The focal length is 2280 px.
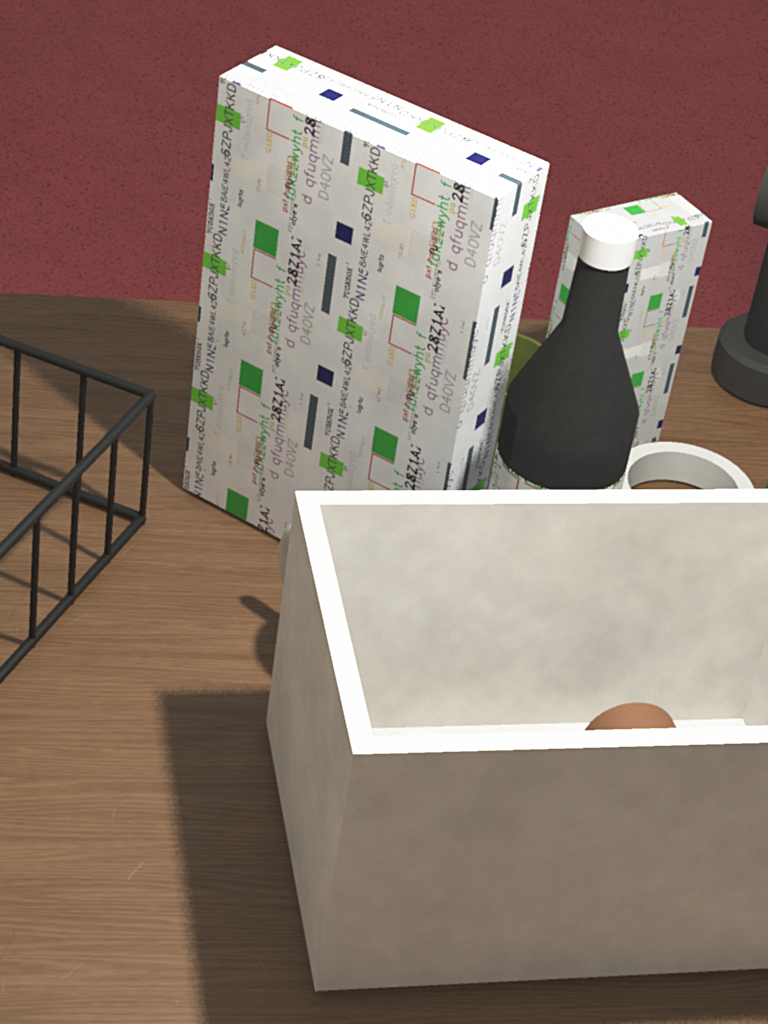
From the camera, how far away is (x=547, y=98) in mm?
3604

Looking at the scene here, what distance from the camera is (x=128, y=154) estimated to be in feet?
10.833

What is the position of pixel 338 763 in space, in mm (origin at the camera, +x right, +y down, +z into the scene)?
(-22, 122, 1109)

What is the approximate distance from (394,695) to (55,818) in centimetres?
20.7

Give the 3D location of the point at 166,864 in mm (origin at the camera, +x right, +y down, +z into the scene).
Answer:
(-118, 191, 1236)

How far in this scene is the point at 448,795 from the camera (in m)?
1.101

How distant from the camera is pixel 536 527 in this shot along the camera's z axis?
125.5cm

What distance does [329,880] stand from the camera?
113.5cm

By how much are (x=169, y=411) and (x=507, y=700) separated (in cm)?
36.3

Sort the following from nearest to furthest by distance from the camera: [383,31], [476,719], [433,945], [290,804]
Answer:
1. [433,945]
2. [290,804]
3. [476,719]
4. [383,31]

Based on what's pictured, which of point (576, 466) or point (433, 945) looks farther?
point (576, 466)

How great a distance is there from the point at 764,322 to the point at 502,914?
0.621 meters

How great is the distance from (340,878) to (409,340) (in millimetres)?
344

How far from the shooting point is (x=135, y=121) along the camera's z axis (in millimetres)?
3381

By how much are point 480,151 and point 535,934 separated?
432 mm

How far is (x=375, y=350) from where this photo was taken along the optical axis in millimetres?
1341

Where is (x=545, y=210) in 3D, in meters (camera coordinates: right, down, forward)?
(0.235, -0.439, 3.325)

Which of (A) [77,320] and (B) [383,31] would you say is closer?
(A) [77,320]

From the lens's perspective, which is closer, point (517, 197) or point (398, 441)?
point (517, 197)

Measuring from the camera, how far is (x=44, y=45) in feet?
11.591

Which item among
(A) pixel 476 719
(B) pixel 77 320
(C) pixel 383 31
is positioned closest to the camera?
(A) pixel 476 719

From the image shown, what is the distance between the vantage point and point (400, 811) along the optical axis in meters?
1.102

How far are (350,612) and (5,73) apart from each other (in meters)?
2.356
